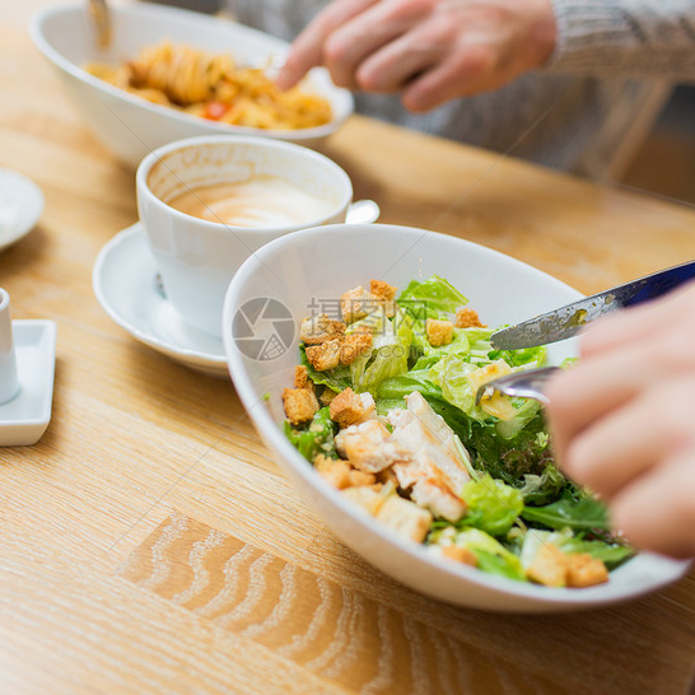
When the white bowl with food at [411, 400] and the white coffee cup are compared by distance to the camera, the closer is the white bowl with food.
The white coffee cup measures 4.1 inches across.
